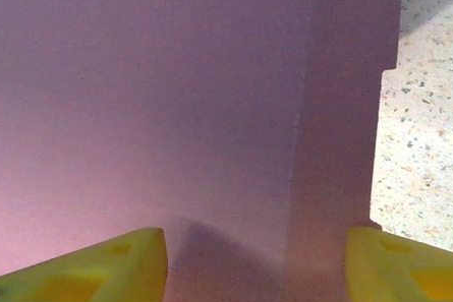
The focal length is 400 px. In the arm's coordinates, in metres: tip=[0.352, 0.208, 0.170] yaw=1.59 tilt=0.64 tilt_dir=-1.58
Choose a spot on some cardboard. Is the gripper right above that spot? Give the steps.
Cardboard: pixel (158, 50)
Going straight down, the gripper lands at: (254, 247)
Offset right in the image: about -0.041 m
Offset up in the image: about 0.037 m
Image right, in the arm's axes = (cos(yaw), sin(yaw)) = (cos(1.59), sin(1.59)) = (-0.019, 1.000)
Image up, in the arm's axes = (-sin(yaw), cos(yaw)) = (-1.000, -0.019)
Move = offset right * image right + offset up * image up = -0.041 * (-0.019, 1.000) + 0.037 * (-1.000, -0.019) = (-0.036, -0.042) m
Goal = tip + move = (0.352, 0.208) + (-0.036, -0.042) = (0.316, 0.166) m
Distance to move = sqrt((-0.036)^2 + (-0.042)^2) = 0.055 m
Lined up (within 0.02 m)? 0.055 >= 0.02, so no
